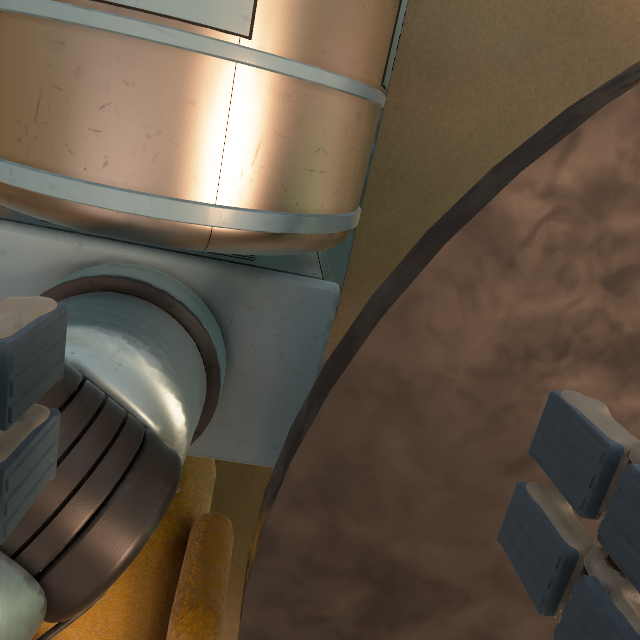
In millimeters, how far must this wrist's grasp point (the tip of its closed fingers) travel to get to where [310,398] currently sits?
291

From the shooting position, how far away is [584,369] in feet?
1.304

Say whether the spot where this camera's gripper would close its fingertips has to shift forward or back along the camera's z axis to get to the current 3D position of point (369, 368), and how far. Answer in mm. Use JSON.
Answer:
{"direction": "forward", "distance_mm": 242}

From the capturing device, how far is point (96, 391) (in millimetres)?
383

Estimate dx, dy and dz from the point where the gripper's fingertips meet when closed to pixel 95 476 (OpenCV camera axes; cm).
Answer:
(-13.1, 6.6, 19.4)

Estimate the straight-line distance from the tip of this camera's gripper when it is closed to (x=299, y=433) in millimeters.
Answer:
280

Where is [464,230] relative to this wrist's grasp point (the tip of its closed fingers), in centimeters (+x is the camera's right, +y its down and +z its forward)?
(9.7, -8.6, 21.5)

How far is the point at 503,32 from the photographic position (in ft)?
3.430

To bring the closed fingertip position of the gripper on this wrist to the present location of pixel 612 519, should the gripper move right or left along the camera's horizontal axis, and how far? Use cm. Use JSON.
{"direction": "right", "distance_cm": 6.4}

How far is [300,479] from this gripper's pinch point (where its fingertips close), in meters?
0.282

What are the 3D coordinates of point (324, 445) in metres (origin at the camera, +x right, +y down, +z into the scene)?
(0.003, 0.090, 0.406)

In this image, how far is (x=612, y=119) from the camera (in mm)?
344

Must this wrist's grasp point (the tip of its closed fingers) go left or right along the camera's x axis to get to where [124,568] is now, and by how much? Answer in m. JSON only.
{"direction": "left", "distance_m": 0.114}

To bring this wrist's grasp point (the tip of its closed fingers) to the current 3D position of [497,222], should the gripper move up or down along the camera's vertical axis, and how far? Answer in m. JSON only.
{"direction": "up", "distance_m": 0.091}

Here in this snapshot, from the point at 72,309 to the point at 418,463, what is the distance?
299 mm

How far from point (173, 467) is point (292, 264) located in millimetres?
290

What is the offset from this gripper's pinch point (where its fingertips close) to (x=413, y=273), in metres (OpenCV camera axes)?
(0.067, -0.060, 0.232)

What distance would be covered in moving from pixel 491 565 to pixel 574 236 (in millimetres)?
264

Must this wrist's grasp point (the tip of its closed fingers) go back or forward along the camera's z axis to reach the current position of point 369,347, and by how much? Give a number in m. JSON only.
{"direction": "forward", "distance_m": 0.237}

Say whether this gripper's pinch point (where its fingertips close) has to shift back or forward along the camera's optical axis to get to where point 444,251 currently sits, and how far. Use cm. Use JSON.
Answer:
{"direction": "forward", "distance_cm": 21.8}
